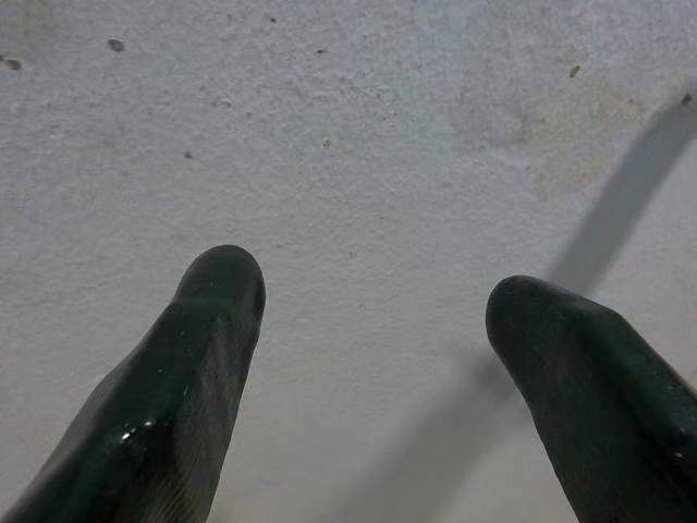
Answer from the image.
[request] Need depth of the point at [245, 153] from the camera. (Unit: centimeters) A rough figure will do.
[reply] About 14 centimeters.
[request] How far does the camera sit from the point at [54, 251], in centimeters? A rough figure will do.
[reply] It's 14 centimeters away.
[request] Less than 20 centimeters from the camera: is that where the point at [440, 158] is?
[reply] yes
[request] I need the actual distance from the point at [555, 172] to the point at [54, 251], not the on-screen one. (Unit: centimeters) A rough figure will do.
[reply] Straight line: 20 centimeters.
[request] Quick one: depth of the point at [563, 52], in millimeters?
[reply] That's 162 millimeters.
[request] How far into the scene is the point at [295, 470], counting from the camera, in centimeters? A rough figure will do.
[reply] Depth: 28 centimeters.
